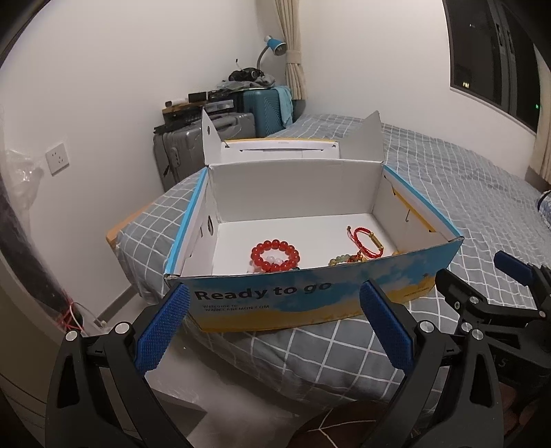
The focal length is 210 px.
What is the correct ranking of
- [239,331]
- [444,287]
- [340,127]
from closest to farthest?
[444,287] → [239,331] → [340,127]

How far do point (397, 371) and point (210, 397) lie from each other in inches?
27.70

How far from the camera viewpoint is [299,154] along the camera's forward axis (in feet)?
1.883

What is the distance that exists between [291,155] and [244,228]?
29.1 centimetres

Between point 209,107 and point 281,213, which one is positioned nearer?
point 281,213

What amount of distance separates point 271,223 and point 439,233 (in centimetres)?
29.4

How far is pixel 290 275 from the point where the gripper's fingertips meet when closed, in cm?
4.0

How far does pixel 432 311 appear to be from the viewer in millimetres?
225

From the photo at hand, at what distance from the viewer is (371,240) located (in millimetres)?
361

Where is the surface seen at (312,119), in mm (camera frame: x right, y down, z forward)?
(230, -644, 1145)

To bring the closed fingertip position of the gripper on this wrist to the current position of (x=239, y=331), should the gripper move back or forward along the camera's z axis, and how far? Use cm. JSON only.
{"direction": "forward", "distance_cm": 10.4}

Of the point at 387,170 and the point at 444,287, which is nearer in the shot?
the point at 444,287

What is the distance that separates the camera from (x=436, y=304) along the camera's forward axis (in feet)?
0.766

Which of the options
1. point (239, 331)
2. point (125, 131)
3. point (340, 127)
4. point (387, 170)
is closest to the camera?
point (239, 331)

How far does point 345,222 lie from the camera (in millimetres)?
404

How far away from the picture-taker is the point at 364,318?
23.9cm

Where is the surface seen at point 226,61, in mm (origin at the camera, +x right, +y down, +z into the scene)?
(-271, -940, 915)

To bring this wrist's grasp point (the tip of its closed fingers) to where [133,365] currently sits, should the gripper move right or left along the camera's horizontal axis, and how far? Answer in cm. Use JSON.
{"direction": "left", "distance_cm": 4.5}

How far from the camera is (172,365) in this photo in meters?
0.649

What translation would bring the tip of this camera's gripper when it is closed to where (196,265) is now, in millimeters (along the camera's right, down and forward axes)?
(-92, 12, 107)

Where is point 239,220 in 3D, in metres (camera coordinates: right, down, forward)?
(-0.067, -0.013, 0.407)

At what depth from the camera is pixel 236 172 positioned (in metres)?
0.349

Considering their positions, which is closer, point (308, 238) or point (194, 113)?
point (308, 238)

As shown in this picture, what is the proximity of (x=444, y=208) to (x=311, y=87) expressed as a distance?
114.8cm

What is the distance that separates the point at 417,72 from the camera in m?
0.774

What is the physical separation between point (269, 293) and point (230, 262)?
6.19 inches

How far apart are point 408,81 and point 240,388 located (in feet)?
5.682
